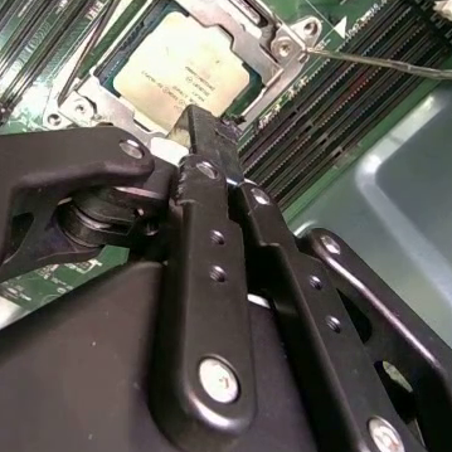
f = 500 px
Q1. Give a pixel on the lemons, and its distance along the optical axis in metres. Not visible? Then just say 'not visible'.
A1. not visible

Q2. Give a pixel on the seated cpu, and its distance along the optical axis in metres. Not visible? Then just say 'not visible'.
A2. column 180, row 77, 0.194 m

